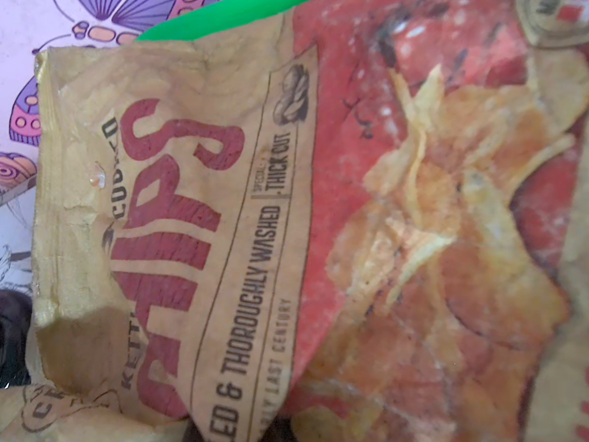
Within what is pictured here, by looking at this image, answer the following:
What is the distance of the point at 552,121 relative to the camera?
3.84 inches

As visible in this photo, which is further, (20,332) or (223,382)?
(20,332)

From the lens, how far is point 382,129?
107mm

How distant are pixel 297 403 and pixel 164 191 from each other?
0.263ft

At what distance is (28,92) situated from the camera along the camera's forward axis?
13.07 inches

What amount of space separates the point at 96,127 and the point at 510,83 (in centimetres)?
15.0

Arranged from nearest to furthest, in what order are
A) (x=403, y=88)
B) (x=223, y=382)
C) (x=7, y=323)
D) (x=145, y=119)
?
(x=223, y=382) → (x=403, y=88) → (x=145, y=119) → (x=7, y=323)

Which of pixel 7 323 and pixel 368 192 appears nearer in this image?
pixel 368 192

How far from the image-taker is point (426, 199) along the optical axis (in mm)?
102

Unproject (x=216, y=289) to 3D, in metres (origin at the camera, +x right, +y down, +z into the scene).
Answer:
(-0.024, 0.019, 0.101)

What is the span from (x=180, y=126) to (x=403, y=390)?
4.51 inches

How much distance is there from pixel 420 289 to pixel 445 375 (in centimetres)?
2.0

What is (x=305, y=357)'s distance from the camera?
87 mm

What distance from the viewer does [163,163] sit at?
13.0 cm

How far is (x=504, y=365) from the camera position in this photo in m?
0.09

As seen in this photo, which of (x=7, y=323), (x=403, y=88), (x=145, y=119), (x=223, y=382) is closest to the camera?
(x=223, y=382)

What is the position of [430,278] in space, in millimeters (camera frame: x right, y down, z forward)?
(34, 14, 100)

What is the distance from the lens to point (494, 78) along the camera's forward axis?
0.10 metres

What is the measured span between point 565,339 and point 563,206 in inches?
1.11

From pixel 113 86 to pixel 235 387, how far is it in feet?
0.44

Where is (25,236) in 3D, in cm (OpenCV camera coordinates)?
(-32.8, 1.8, 37.7)

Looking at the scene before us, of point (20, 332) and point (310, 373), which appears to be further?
point (20, 332)

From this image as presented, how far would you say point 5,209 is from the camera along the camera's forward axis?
0.40 m
